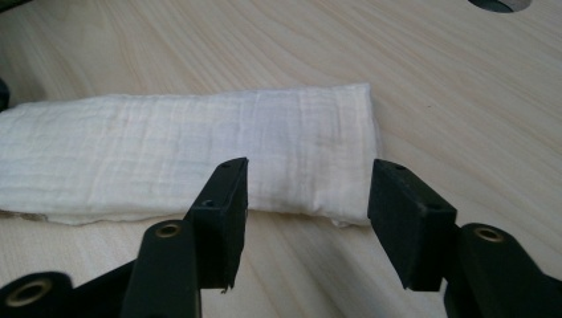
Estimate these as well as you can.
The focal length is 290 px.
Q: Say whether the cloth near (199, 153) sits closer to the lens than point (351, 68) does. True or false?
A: True.
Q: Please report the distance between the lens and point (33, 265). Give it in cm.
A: ~14.3 cm.
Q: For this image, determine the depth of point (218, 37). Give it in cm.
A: ~21.4 cm.
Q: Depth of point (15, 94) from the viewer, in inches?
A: ~7.9 in.
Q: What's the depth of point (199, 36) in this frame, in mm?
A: ~216 mm.
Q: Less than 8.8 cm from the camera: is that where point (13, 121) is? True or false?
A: False.
